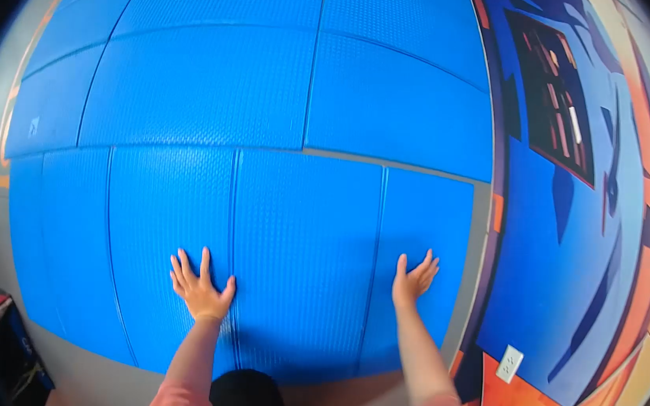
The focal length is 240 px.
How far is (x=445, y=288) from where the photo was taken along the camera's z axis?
2.051 ft

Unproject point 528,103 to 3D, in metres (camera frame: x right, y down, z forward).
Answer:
(0.639, -0.330, 0.515)

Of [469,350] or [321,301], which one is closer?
[321,301]

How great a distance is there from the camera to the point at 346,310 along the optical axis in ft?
1.868

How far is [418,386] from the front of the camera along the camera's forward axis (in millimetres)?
318

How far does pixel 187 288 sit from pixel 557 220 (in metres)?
0.940

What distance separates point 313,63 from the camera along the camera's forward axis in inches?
20.28

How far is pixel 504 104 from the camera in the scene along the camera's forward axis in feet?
2.009

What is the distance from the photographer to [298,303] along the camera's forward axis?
0.538 m

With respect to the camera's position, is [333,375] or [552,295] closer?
[552,295]

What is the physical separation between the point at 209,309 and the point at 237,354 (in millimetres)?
169

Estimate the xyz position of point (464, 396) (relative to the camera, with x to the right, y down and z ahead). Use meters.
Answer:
(0.536, 0.736, 0.589)

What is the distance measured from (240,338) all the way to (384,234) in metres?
0.449

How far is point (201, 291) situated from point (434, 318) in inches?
25.35

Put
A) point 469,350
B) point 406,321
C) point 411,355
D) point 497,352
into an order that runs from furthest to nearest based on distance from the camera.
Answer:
point 469,350 > point 497,352 > point 406,321 > point 411,355

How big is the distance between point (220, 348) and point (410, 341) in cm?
45.6

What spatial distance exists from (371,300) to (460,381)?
0.608m

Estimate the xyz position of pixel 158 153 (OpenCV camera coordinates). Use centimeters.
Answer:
(-81.7, -25.3, 96.7)

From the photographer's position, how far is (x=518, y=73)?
535 millimetres

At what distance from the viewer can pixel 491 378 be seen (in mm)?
510

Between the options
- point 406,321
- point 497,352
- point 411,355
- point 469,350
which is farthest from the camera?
point 469,350

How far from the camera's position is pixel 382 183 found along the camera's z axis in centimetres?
57.3
